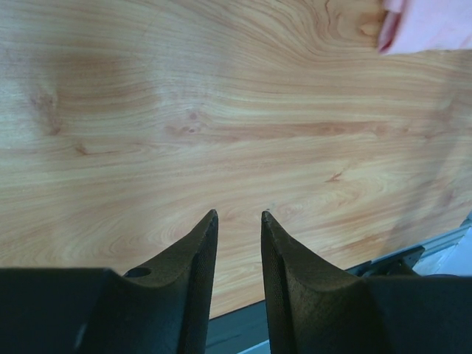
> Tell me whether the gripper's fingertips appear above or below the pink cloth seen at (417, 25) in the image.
below
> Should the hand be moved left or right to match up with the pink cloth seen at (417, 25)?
right
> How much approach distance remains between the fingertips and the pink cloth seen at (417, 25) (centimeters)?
18.3 centimeters
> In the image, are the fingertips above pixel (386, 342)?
yes
